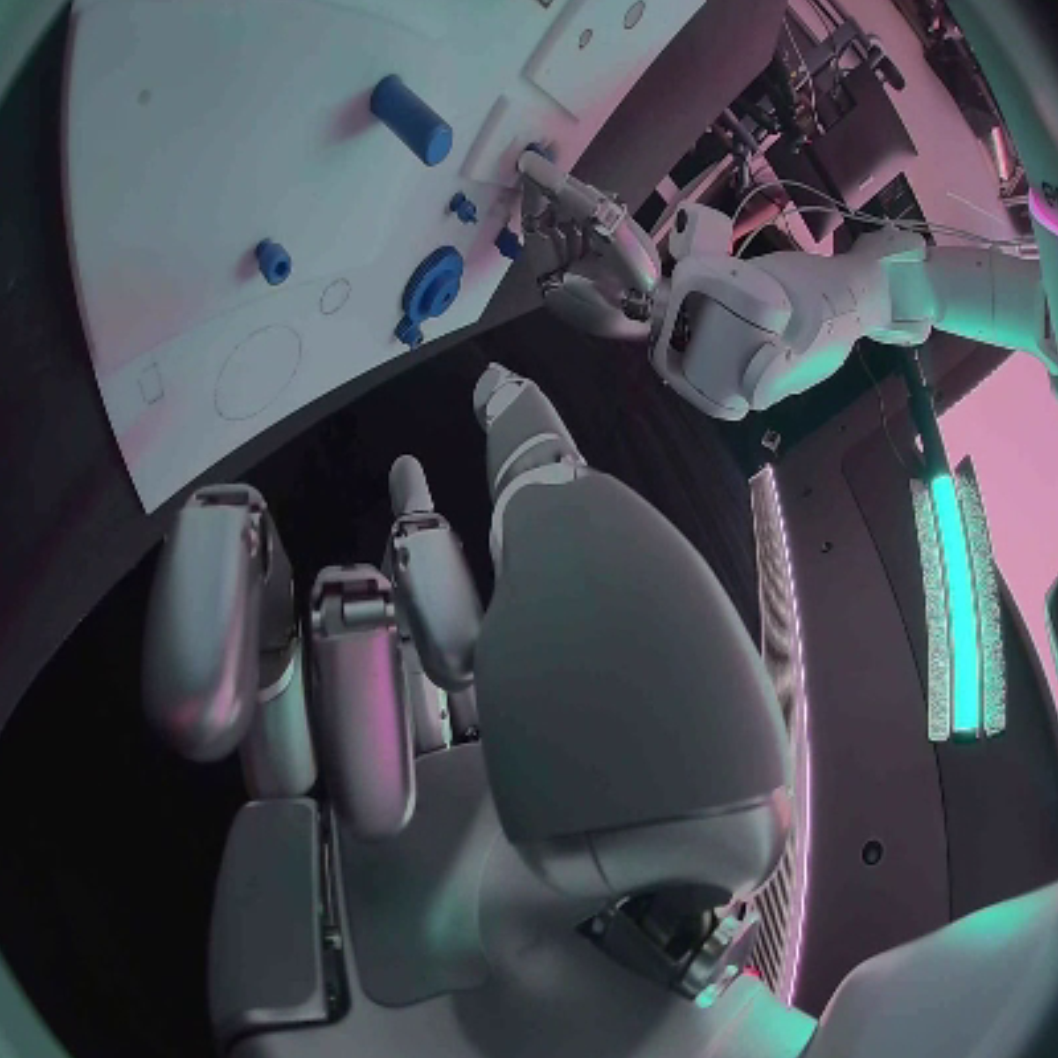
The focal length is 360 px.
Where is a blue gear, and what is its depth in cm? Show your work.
Position in the image: (429, 292)
Edge pixels: (400, 337), (457, 251)
Apparent span = sqrt((457 - 400)**2 + (337 - 251)**2) = 103 px
True span ~ 7.6 cm
Distance = focal length * true span / apparent span = 360 * 7.6 / 103 = 26.6 cm
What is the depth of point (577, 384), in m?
1.211
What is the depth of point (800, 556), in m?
1.632
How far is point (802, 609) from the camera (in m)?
1.437
